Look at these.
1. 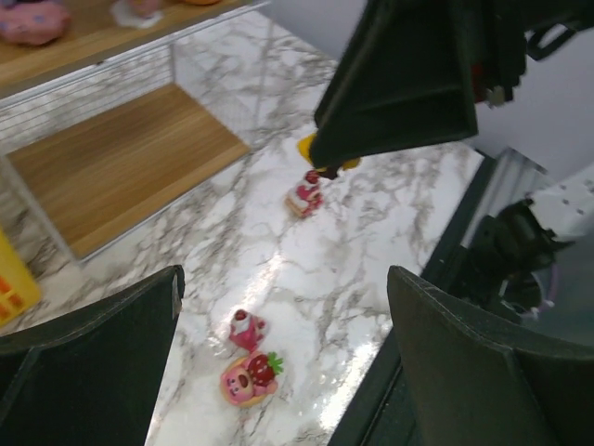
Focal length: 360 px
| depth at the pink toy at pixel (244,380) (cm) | 38.6 |
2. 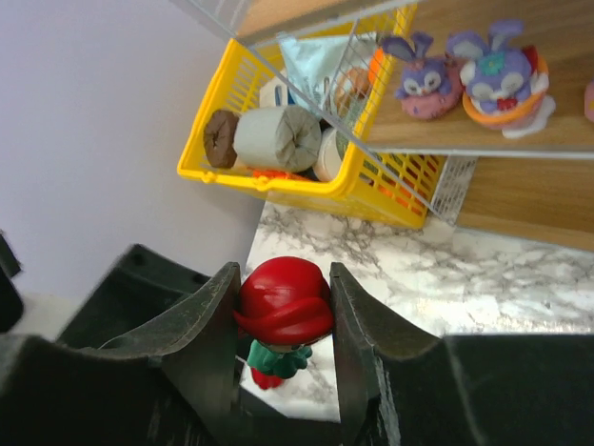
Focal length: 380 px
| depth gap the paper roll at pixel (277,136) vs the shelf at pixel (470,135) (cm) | 26.6 |
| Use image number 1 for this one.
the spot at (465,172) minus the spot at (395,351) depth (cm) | 20.4 |
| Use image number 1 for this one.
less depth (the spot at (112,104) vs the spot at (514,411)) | spot at (514,411) |
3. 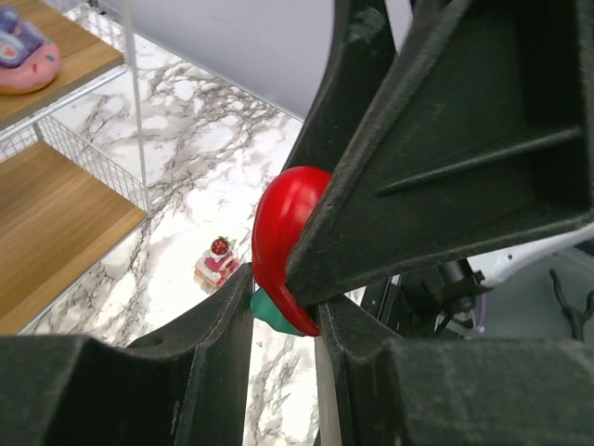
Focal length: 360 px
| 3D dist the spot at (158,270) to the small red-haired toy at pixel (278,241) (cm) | 41.5 |
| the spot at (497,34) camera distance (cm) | 8.7 |
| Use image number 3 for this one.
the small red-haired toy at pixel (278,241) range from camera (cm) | 10.7 |
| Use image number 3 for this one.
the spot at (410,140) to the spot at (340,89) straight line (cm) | 6.5 |
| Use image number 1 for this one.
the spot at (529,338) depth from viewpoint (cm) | 7.4 |
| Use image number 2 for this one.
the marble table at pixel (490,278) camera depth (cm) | 49.2 |
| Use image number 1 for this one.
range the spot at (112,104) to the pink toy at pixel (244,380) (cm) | 46.2 |
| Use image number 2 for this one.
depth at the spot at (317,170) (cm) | 62.8 |
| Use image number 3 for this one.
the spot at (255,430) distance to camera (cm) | 41.6 |
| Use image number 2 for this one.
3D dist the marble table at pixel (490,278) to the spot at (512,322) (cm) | 6.2 |
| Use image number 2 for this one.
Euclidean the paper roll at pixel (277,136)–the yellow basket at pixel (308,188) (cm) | 16.4 |
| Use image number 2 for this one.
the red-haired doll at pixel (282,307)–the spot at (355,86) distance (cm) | 50.6 |
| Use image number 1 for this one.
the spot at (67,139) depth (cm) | 51.5 |
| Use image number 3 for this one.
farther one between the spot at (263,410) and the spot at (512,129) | spot at (263,410) |
